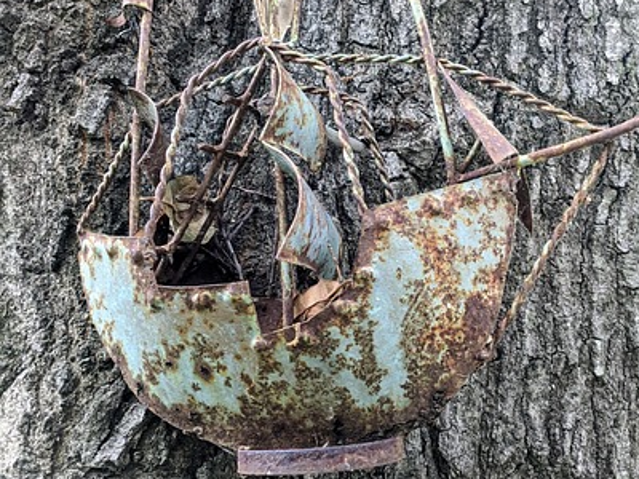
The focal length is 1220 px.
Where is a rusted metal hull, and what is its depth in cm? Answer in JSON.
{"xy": [329, 352], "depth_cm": 56.3}
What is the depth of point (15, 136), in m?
0.809
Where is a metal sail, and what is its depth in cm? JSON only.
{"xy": [312, 149], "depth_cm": 60.2}
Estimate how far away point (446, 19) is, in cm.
80.5
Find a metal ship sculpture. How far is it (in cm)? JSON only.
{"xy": [323, 304], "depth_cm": 59.4}
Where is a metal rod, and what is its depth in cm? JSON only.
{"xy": [424, 43], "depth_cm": 61.2}
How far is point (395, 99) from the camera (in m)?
0.781
